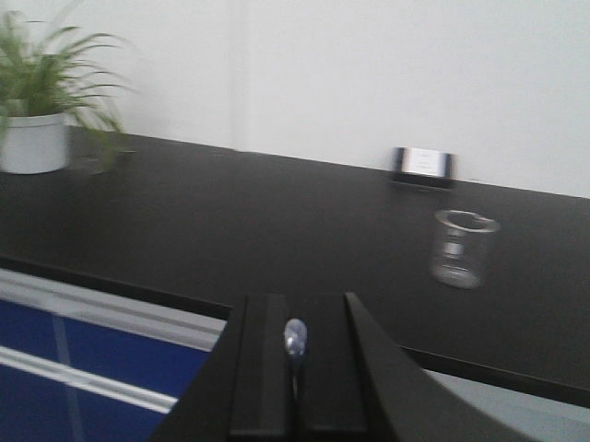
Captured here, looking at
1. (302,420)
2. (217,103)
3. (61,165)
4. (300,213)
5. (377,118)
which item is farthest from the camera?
(217,103)

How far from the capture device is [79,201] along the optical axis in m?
0.87

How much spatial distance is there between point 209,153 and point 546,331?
0.91 metres

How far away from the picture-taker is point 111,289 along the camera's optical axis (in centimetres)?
62.6

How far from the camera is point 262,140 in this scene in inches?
49.50

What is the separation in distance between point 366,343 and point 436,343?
0.48 m

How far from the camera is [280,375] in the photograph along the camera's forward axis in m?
0.09

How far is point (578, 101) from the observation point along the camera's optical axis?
3.353ft

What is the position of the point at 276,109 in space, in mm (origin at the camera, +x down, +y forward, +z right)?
(-264, 1216, -49)

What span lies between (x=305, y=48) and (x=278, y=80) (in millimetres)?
107

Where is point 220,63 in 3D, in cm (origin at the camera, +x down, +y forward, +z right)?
(-38.3, 121.3, -19.6)

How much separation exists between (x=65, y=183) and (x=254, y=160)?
1.486 ft

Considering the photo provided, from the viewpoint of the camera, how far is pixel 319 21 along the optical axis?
3.645 ft

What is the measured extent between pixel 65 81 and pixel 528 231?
1066mm

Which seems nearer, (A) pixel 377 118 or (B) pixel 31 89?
(B) pixel 31 89

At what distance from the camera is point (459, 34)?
40.97 inches

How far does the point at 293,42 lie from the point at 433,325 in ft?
2.71

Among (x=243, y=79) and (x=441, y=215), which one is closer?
(x=441, y=215)

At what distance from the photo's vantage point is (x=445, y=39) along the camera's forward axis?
1051mm

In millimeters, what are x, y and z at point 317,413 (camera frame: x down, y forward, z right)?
(33, 74, 4)

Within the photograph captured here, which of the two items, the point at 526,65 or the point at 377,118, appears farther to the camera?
the point at 377,118

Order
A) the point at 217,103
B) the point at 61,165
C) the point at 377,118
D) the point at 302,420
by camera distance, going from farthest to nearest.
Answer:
the point at 217,103 > the point at 377,118 > the point at 61,165 > the point at 302,420

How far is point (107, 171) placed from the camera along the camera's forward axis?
1.03 meters
